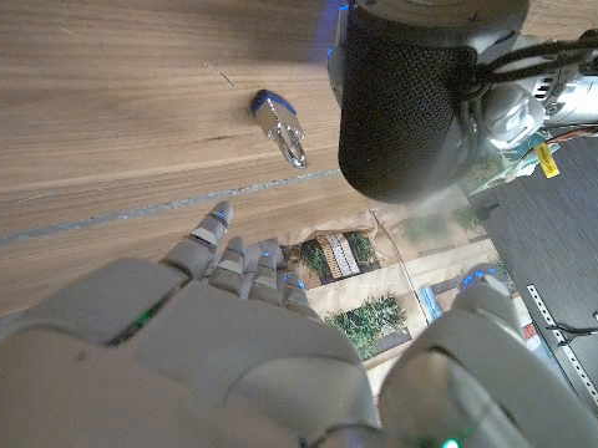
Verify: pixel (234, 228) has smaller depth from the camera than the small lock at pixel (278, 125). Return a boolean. false
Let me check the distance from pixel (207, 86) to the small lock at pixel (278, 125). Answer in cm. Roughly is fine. 7 centimetres
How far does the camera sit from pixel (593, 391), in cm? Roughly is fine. Roughly 193 centimetres from the viewpoint.
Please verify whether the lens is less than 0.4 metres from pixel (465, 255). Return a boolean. false
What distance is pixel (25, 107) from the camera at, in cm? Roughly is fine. Maybe 20 centimetres.
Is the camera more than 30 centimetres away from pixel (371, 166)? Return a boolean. false
